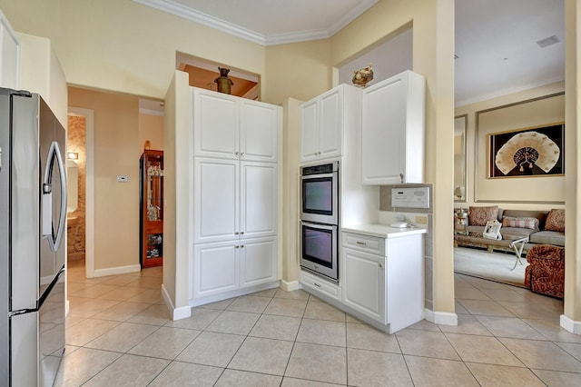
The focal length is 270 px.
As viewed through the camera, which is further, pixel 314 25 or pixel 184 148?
pixel 314 25

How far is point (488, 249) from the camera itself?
17.4ft

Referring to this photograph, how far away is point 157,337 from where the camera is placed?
7.33 ft

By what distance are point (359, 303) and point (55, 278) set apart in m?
2.29

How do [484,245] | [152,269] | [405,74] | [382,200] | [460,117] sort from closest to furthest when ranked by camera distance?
[405,74]
[382,200]
[152,269]
[484,245]
[460,117]

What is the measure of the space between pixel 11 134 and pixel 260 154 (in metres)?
2.17

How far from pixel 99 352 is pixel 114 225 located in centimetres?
237

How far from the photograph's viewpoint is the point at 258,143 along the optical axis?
3.18 meters

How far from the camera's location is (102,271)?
3836mm

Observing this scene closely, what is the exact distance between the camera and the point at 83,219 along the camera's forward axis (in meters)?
4.95

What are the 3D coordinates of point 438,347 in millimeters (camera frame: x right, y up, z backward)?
(1150, -1192, -2088)

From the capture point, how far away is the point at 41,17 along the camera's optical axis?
2.56 m

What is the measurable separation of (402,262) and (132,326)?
2.47 meters

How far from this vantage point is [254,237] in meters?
3.17

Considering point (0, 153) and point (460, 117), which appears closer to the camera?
point (0, 153)

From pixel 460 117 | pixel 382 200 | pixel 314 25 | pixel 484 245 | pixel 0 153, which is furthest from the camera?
pixel 460 117

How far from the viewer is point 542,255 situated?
314 centimetres

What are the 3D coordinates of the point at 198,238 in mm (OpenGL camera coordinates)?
(-956, -466, -2795)

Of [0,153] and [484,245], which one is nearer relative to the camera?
[0,153]

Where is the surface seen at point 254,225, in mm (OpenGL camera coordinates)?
(-422, -380, -3174)

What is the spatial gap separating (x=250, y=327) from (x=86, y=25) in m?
3.37

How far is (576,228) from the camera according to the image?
7.51 ft

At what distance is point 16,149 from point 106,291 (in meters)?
2.60
